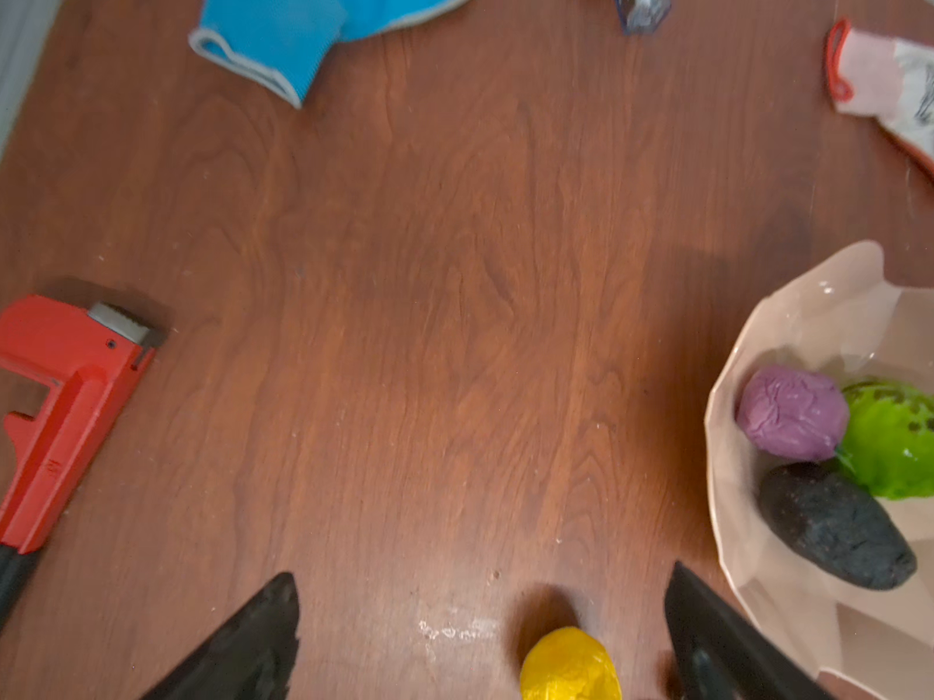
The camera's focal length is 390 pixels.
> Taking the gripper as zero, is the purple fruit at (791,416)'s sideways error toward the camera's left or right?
Right
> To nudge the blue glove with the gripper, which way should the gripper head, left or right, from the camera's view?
Left
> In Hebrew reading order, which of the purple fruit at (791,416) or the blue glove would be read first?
The purple fruit
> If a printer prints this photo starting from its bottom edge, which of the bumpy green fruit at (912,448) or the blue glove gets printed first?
The bumpy green fruit
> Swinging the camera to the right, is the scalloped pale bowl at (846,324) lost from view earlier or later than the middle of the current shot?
Later
